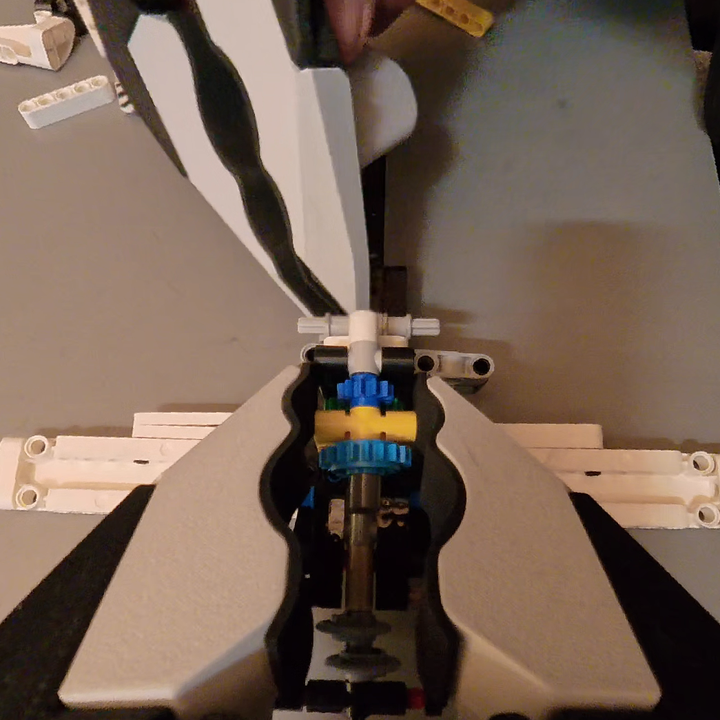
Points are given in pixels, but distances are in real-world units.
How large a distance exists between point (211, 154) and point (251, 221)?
0.023m

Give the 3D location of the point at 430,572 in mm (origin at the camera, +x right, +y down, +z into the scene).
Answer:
(11, 31, 77)

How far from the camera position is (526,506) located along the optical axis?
0.087 meters

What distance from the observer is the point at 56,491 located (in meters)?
0.180

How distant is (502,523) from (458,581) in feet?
0.048

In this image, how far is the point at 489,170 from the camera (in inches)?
9.62

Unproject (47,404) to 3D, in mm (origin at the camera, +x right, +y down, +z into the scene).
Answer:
(-109, 18, 198)

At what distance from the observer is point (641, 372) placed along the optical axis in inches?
7.75

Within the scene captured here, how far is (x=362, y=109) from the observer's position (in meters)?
0.171

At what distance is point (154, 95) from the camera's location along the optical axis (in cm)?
18.4

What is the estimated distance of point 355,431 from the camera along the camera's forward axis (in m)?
0.128

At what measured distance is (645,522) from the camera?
0.538 feet

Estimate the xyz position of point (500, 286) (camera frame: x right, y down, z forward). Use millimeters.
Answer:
(54, -26, 216)

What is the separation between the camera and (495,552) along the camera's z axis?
7.9cm
